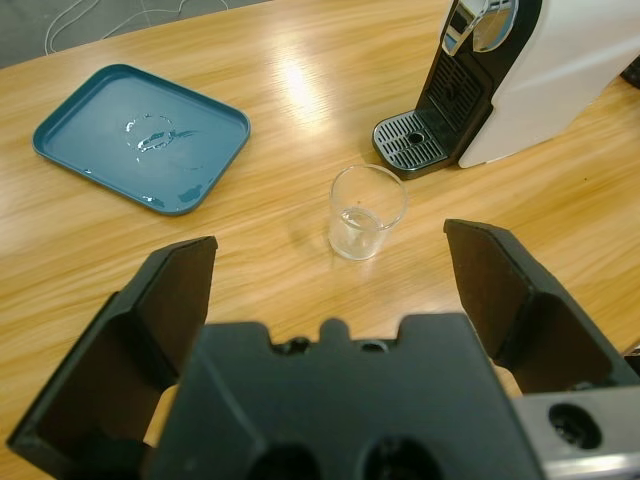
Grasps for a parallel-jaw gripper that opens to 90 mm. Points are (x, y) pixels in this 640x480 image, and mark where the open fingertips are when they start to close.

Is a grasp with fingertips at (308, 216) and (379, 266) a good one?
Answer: No

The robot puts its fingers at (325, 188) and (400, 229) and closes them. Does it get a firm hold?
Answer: Yes

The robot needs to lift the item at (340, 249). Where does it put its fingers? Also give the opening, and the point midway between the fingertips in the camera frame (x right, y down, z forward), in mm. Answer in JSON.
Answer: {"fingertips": [[325, 191], [410, 221]], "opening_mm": 90, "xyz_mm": [41, -54, 299]}

